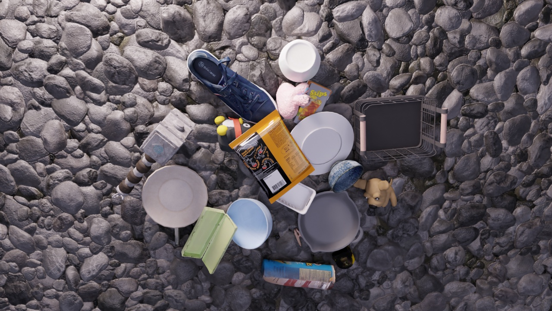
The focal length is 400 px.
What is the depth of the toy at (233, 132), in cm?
111.2
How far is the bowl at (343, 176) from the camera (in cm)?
117.8
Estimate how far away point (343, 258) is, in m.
1.26
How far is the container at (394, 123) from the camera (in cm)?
112.5
